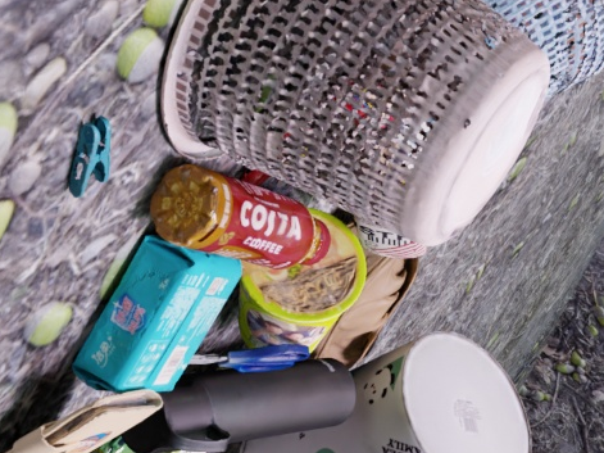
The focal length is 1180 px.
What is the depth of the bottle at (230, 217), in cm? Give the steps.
Endpoints: (153, 193), (328, 252)
Real size ≈ 13.8 cm
Size in the image = √((328 − 153)² + (252 − 193)²) = 185 px
Distance = focal length × real size ÷ size in the image = 1180 × 13.8 ÷ 185 = 88.0 cm
